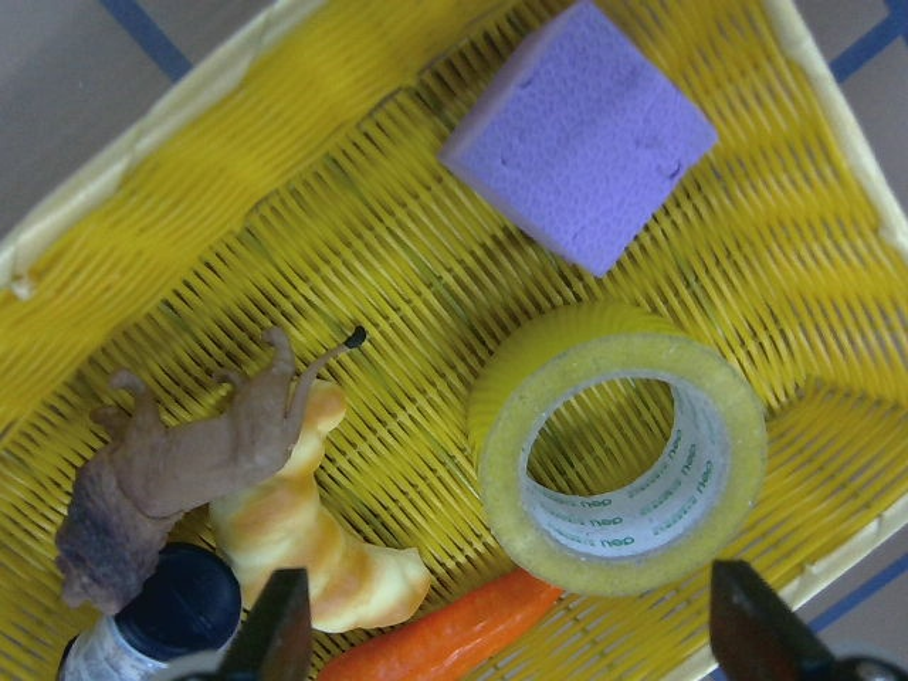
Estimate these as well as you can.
Getting the TCP in line with the dark-capped bottle takes 11.9 cm to the left and 4.3 cm down.
The off-center distance of the purple sponge from the gripper centerline is 2.4 cm to the right.
In the wrist camera image, pointing straight at the yellow tape roll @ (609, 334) requires the gripper to move up.
Ignoring sideways offset, the carrot is ahead of the fingertips along the gripper's pointing direction by 12.4 cm.
The yellow basket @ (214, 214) sits 16.1 cm from the gripper's fingertips.
Horizontally, the yellow tape roll is offset from the gripper to the right.
The gap between the jaw tips and the brown toy animal is about 12.8 cm.
